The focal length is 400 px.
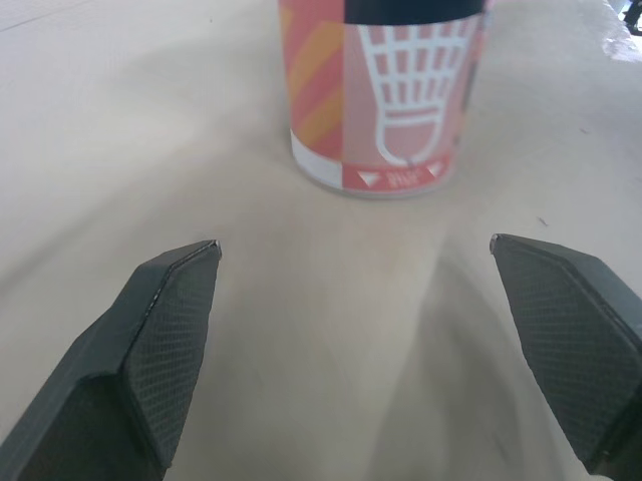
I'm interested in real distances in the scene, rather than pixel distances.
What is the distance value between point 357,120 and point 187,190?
0.07 metres

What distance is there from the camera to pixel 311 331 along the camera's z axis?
0.345ft

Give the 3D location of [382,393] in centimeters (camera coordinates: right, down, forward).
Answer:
(1.5, 3.7, 9.4)

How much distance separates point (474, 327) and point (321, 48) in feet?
0.29

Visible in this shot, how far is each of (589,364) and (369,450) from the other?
47mm

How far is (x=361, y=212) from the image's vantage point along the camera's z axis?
13.7 cm

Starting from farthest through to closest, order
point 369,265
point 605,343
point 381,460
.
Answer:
point 369,265
point 381,460
point 605,343

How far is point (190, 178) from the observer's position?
15.1 cm

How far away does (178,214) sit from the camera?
0.14m

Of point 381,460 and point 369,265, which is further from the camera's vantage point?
point 369,265

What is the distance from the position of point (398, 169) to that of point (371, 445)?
8.7 cm

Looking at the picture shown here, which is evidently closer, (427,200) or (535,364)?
(535,364)

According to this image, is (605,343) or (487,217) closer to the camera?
(605,343)

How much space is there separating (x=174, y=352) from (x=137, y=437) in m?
0.01

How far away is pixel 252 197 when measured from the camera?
0.467ft

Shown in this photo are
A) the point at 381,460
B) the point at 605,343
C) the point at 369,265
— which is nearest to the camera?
the point at 605,343

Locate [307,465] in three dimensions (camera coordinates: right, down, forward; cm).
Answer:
(-0.3, 4.8, 8.2)

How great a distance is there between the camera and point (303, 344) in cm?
10.2

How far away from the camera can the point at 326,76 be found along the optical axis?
0.12 m

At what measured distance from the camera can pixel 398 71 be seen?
109 millimetres

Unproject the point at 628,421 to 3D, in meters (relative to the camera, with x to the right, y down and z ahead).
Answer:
(0.047, 0.028, 0.059)

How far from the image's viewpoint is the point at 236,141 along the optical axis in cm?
16.9
